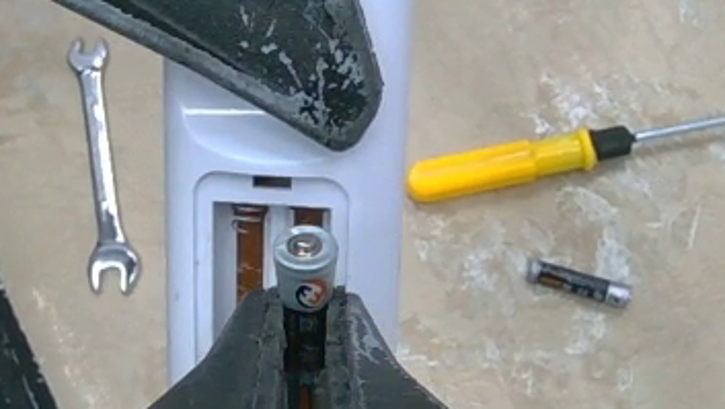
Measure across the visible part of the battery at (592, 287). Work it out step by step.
True size ≈ 4.2 cm
Opposite edges: (528, 269), (629, 298)
Size in pixels = √((629 − 528)² + (298 − 269)²) = 105 px
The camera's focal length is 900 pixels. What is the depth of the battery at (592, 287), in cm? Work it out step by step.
Depth = focal length × true size / size in pixels = 900 × 4.2 / 105 = 36.0 cm
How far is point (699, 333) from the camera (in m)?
0.37
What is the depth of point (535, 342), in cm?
37.6
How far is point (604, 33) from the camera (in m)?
0.42
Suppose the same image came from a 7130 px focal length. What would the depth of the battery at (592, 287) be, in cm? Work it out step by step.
Depth = focal length × true size / size in pixels = 7130 × 4.2 / 105 = 285.2 cm
